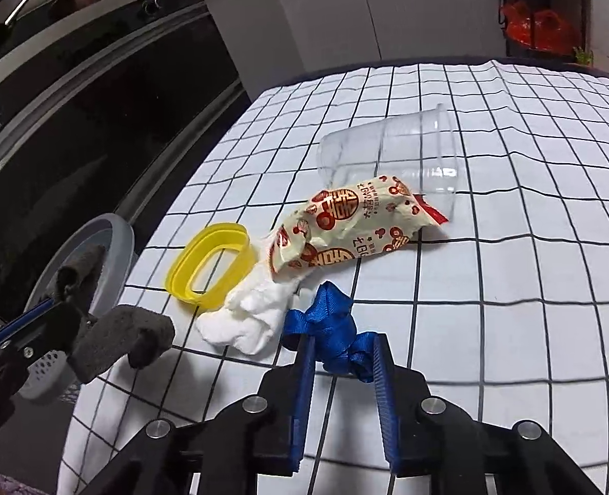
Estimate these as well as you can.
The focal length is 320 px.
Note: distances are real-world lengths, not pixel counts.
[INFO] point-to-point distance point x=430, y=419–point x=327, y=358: 6.0 centimeters.
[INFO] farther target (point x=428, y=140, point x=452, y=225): Point x=428, y=140.
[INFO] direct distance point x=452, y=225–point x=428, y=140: 11.2 centimeters.
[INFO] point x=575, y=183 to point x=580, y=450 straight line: 20.2 centimeters.
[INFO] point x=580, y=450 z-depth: 8.2 centimeters.
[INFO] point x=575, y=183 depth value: 18.1 centimeters.
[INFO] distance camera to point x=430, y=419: 6.5 centimeters.
